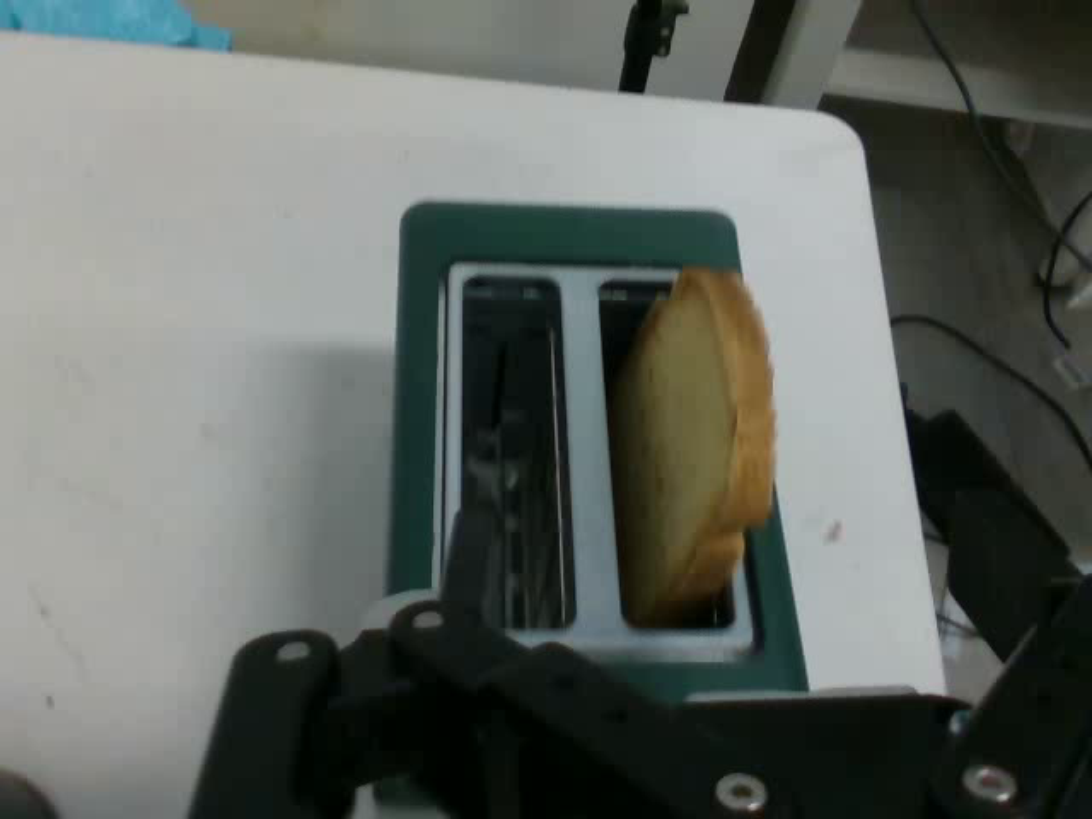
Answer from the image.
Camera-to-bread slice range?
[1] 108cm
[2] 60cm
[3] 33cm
[3] 33cm
